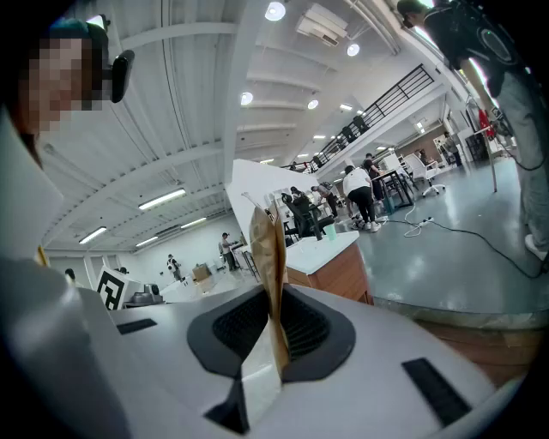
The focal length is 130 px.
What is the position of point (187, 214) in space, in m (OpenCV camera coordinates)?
(-3.743, -0.257, 4.856)

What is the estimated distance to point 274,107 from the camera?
521.8 cm

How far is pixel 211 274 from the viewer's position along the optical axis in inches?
221.34

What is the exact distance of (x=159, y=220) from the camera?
4008 millimetres

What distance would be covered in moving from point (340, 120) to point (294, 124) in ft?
9.033

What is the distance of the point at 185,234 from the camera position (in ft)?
17.311

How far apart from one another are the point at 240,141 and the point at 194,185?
4.610 metres

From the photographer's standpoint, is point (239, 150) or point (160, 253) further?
point (239, 150)

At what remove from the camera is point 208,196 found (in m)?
4.351

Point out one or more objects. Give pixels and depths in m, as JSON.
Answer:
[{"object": "cup", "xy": [330, 229], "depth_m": 0.778}]

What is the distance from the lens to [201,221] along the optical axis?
18.602 ft

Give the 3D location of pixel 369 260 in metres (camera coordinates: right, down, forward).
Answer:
(0.979, 0.415, 1.168)

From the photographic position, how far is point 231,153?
233.9 cm

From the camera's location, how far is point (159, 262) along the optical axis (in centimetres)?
454.0

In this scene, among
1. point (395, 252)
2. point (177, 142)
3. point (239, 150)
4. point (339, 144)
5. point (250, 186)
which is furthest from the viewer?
point (239, 150)

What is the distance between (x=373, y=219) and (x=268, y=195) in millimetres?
3243

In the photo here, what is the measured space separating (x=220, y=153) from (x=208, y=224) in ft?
13.602

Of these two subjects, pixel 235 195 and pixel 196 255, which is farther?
pixel 196 255
